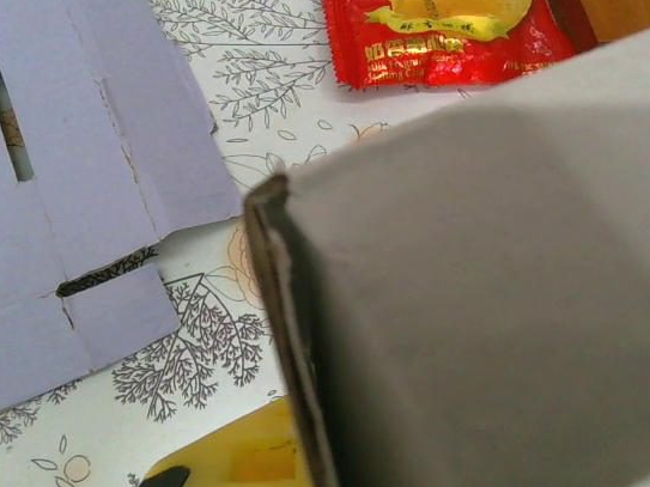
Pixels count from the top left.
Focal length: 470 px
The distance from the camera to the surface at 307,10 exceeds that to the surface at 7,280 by 0.060 m.
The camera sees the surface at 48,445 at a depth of 0.140 m.
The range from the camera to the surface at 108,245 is 0.148 m.
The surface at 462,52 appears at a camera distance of 0.181 m.
